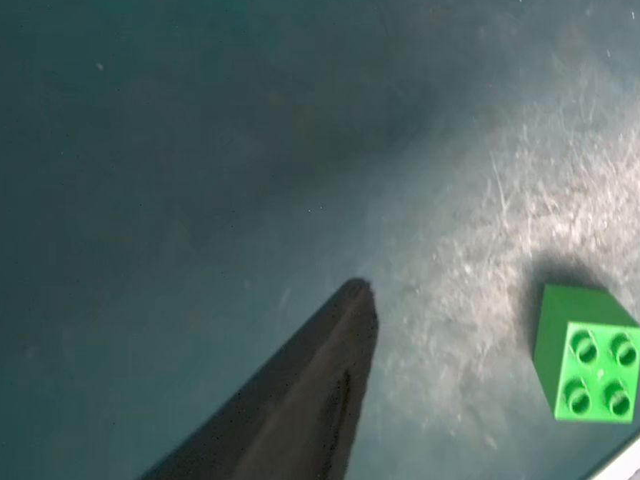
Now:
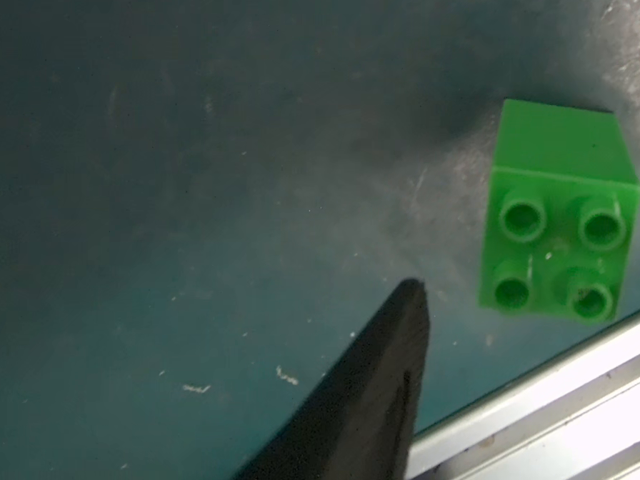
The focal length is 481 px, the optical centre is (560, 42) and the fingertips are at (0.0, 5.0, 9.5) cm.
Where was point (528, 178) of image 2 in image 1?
[584, 326]
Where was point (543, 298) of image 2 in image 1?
[597, 406]
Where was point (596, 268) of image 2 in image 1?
[625, 383]
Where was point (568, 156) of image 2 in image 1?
[600, 312]
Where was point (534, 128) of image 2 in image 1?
[574, 298]
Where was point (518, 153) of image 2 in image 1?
[572, 313]
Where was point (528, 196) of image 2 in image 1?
[588, 336]
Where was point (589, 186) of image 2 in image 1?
[616, 329]
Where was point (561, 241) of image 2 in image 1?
[607, 363]
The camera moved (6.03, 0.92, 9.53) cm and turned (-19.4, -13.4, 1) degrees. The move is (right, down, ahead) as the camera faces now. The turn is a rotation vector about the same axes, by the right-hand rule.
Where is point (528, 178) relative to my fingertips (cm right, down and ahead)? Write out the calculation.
In image 1: (584, 326)
Lens distortion: small
Without the rotation = (584, 326) rotated by (19.4, 13.4, -1) degrees = (694, 141)
Disparity in x = 694 - 528 = 166 px
Pixels from centre = 694 - 560 = 134 px
Depth = (focal length * move right - pixels from centre * move ahead) / disparity = (481 * 6.03 - 134 * 9.53) / 166 = (2900.43 - 1277.02) / 166 = 1623.41 / 166 = 9.8 cm
Right of the camera: about -0.6 cm
Down from the camera: about 2.6 cm
From the fingertips = (right, down, depth) - fingertips = (-0.6, 2.6, 9.8) - (0.0, 5.0, 9.5) = (-0.6, -2.4, 0.3) cm
Is that point where the fingertips would close? no
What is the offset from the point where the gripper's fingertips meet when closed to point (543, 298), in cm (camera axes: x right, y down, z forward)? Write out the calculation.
In image 1: (597, 406)
Lens distortion: small
Without the rotation = (597, 406) rotated by (19.4, 13.4, -1) degrees = (703, 203)
Disparity in x = 703 - 543 = 160 px
Pixels from centre = 703 - 560 = 143 px
Depth = (focal length * move right - pixels from centre * move ahead) / disparity = (481 * 6.03 - 143 * 9.53) / 160 = (2900.43 - 1362.79) / 160 = 1537.64 / 160 = 9.6 cm
Right of the camera: about -0.3 cm
Down from the camera: about 4.8 cm
From the fingertips = (right, down, depth) - fingertips = (-0.3, 4.8, 9.6) - (0.0, 5.0, 9.5) = (-0.3, -0.2, 0.1) cm
Is that point where the fingertips would close? yes
